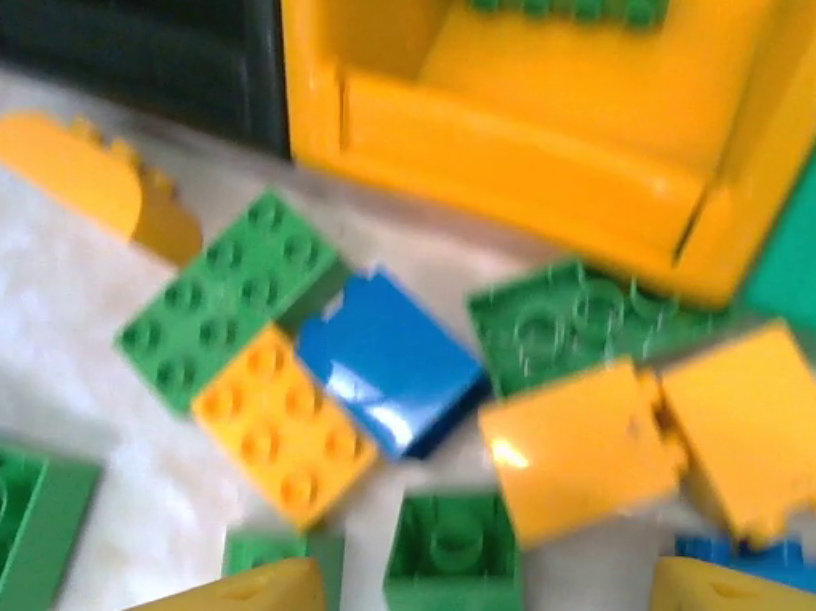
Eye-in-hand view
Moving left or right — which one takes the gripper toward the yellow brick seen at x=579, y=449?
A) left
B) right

B

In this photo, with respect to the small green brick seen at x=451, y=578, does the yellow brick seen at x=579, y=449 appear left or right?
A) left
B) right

B

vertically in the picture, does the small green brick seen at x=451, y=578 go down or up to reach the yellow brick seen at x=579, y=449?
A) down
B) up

B

